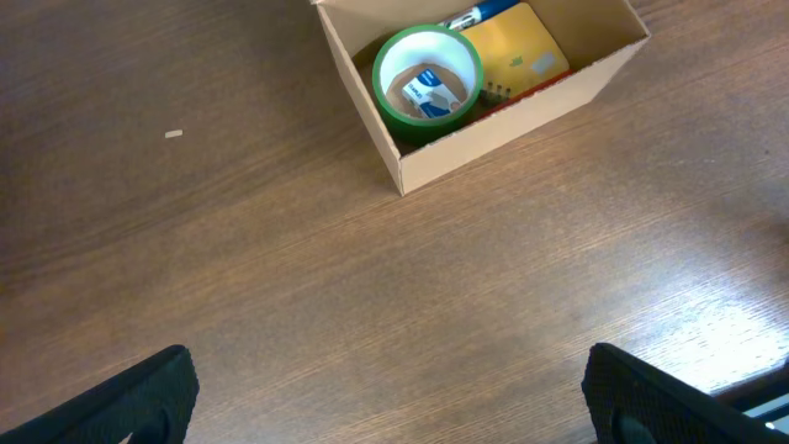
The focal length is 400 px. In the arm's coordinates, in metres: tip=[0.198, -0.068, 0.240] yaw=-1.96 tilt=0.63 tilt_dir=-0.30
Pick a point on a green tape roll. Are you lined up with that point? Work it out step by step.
Green tape roll: pixel (434, 45)
Where the gripper would land, going straight down: (413, 313)
Offset right in the picture ≈ 0.020 m
Offset up in the picture ≈ 0.229 m
Picture right, in the arm's axes = (cos(yaw), sin(yaw)) = (cos(-1.96), sin(-1.96)) = (-0.379, -0.925)
Picture up, in the arm's axes = (-sin(yaw), cos(yaw)) = (0.925, -0.379)
Move = offset right × picture right + offset up × picture up = 0.020 × (-0.379, -0.925) + 0.229 × (0.925, -0.379) = (0.204, -0.105) m
Target = tip + move = (0.198, -0.068) + (0.204, -0.105) = (0.402, -0.173) m
Length of the move = √(0.204² + (-0.105)²) = 0.229 m
Lined up (within 0.02 m)? 0.229 ≥ 0.02, so no
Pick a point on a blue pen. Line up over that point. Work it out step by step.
Blue pen: pixel (475, 19)
Where the gripper would land, going straight down: (413, 313)
Offset right in the picture ≈ 0.059 m
Offset up in the picture ≈ 0.268 m
Picture right, in the arm's axes = (cos(yaw), sin(yaw)) = (cos(-1.96), sin(-1.96)) = (-0.379, -0.925)
Picture up, in the arm's axes = (-sin(yaw), cos(yaw)) = (0.925, -0.379)
Move = offset right × picture right + offset up × picture up = 0.059 × (-0.379, -0.925) + 0.268 × (0.925, -0.379) = (0.226, -0.156) m
Target = tip + move = (0.198, -0.068) + (0.226, -0.156) = (0.424, -0.224) m
Length of the move = √(0.226² + (-0.156)²) = 0.275 m
Lined up before the move (within 0.02 m)? 0.275 ≥ 0.02, so no
